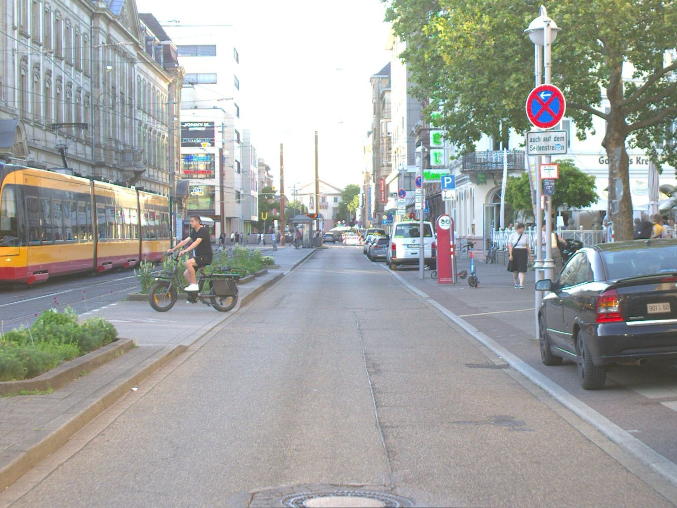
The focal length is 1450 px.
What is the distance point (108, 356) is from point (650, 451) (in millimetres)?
6867

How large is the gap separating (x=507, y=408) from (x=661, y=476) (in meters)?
3.57

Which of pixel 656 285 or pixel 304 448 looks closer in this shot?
pixel 304 448

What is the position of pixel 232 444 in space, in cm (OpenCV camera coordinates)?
(-77, 138, 1059)

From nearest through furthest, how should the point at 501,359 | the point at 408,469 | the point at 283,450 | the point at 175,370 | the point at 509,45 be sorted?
the point at 408,469, the point at 283,450, the point at 175,370, the point at 501,359, the point at 509,45

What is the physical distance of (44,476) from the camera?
359 inches

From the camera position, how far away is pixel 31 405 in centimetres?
1202

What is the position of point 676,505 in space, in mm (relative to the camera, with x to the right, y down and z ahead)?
(1955, 1443, 8359)

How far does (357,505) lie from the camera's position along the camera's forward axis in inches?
329

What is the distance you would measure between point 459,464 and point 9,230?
1125 inches

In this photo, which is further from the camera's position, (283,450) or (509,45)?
(509,45)

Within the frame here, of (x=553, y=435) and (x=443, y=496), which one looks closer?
(x=443, y=496)

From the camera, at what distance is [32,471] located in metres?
9.12

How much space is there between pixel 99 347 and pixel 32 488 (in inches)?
290

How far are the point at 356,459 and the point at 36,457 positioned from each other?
7.12 ft

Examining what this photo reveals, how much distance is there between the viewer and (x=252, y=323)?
24.6m

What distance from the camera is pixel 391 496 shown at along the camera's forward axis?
8620mm

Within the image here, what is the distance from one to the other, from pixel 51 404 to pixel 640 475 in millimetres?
5018

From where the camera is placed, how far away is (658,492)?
28.8 ft

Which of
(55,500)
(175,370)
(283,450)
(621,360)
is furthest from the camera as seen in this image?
(175,370)

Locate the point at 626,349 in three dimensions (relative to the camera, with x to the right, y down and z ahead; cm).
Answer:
(263, 87, 1323)

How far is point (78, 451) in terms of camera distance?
405 inches

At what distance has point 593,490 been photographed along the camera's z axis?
8.78m
